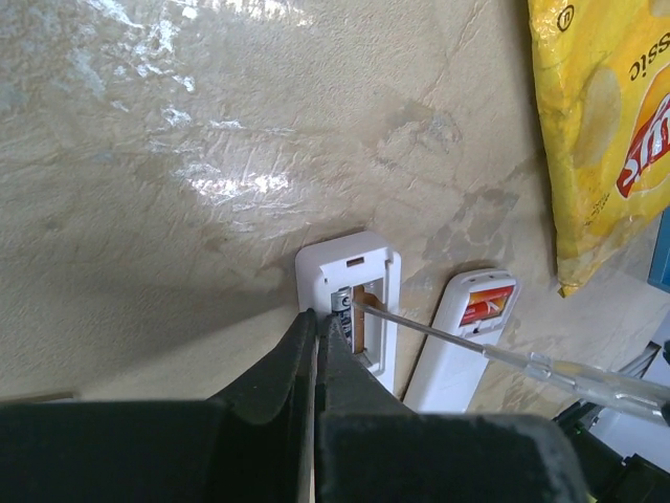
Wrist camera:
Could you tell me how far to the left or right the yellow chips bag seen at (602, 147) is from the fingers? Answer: Right 0.145m.
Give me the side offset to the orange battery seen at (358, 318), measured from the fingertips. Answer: Right 0.015m.
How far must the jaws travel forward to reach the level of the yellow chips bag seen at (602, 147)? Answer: 0.101m.
